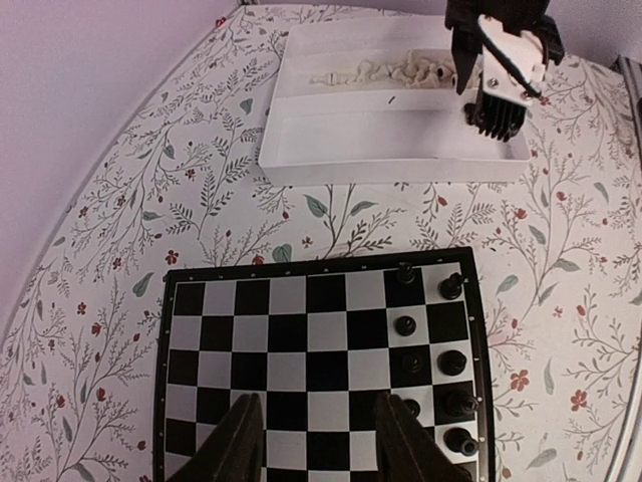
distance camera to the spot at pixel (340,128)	14.5in.
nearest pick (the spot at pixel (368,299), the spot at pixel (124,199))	The spot at pixel (368,299).
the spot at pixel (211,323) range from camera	11.1in.
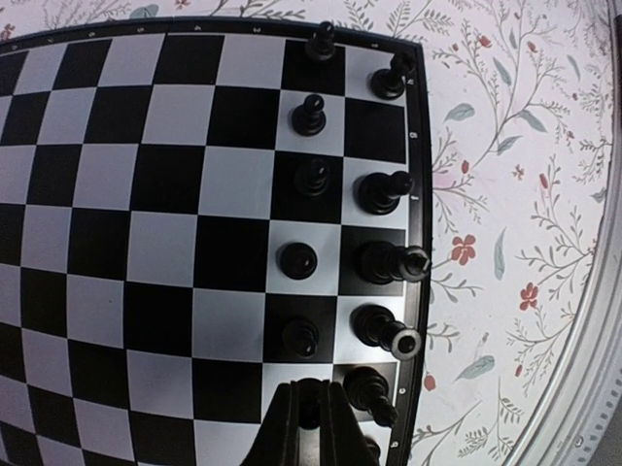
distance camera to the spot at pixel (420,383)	5.8in.
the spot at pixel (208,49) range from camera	5.7in.
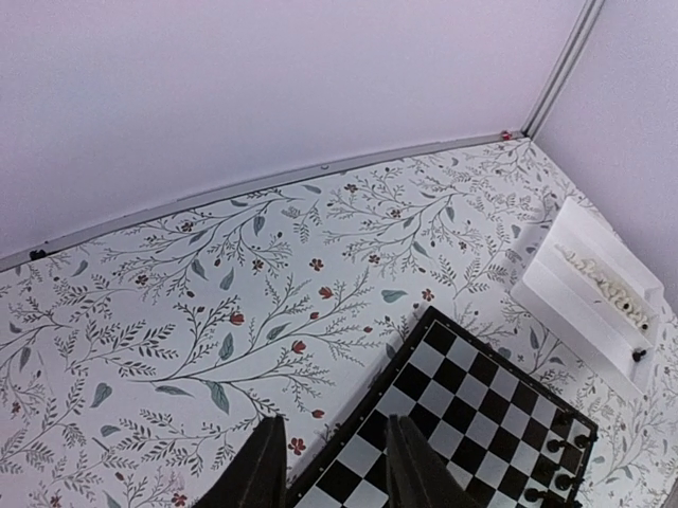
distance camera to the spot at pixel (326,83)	17.6in.
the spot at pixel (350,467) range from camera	11.4in.
